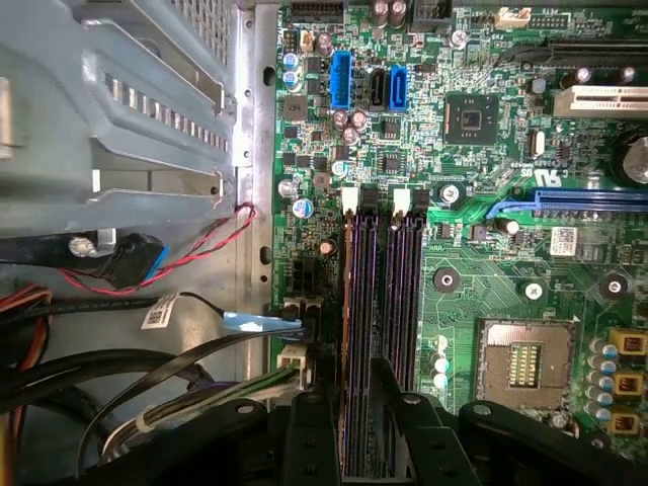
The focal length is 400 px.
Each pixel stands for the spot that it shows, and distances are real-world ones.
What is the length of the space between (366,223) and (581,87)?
0.10 meters

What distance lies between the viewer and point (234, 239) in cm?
19.7

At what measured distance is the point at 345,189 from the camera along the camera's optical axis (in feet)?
0.53

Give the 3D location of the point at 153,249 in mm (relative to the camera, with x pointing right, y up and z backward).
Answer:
(-69, -1, -161)

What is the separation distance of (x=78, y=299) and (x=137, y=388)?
0.254 ft

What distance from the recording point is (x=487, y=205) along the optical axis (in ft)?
0.58

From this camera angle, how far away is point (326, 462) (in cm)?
8.1

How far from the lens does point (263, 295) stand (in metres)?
0.20

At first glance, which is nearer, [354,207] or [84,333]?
[354,207]

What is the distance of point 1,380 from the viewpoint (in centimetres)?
14.1

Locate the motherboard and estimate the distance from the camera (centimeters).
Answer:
(506, 254), 18.0 centimeters

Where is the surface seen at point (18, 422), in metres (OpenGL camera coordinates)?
(-0.118, -0.068, -0.153)

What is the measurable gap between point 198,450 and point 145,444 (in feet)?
0.04

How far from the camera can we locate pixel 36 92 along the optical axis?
6.5cm

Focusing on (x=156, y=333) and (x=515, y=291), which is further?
(x=156, y=333)

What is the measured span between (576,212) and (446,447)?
0.444 ft

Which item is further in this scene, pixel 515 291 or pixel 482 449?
pixel 515 291

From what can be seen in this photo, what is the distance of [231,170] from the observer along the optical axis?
188mm
